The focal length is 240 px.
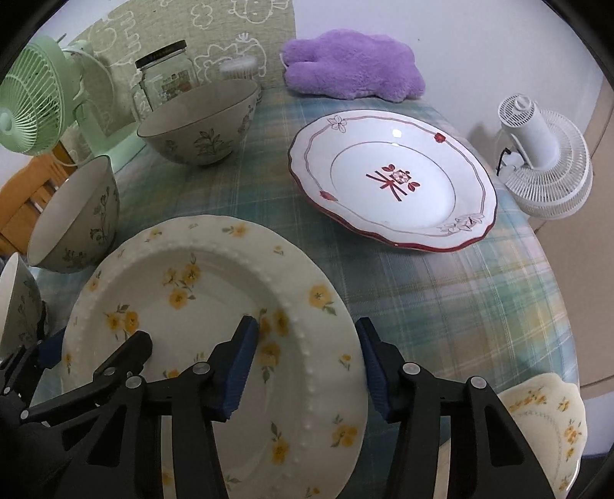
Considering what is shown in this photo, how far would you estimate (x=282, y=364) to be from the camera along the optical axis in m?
0.110

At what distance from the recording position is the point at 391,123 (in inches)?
8.04

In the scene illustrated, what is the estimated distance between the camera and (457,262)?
0.152 m

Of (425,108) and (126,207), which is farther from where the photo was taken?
(425,108)

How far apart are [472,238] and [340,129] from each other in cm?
15.5

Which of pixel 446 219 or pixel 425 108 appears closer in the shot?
pixel 446 219

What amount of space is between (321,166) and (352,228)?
7.9 centimetres

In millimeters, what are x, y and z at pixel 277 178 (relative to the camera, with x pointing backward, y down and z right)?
(-202, -75, -25)

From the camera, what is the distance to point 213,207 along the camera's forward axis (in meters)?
0.190

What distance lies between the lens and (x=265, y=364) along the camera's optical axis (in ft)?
0.381

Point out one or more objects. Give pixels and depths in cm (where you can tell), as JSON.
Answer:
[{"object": "white fan", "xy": [545, 154]}, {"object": "small yellow-flowered plate", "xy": [545, 422]}, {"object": "purple plush", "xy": [353, 65], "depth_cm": 24.5}]

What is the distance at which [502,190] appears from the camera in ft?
0.628

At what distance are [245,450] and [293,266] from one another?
105 mm

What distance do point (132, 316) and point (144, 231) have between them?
6.2 centimetres

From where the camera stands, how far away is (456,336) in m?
0.126

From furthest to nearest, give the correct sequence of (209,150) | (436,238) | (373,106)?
(373,106) → (209,150) → (436,238)

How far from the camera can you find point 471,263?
15.1 centimetres

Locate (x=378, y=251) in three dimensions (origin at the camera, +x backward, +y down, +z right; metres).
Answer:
(-0.160, -0.008, 0.051)
